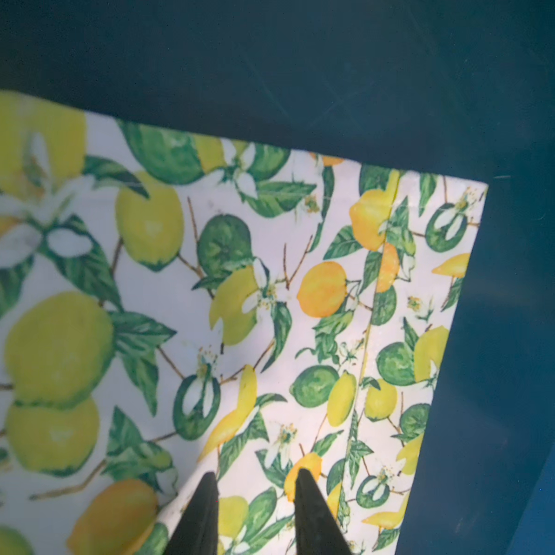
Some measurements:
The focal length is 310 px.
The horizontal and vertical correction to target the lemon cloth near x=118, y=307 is 3.6 cm to the left and 4.7 cm up.
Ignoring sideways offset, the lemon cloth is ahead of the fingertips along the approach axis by 1.1 cm.
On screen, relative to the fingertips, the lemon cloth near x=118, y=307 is higher.
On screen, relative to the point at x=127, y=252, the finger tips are lower.
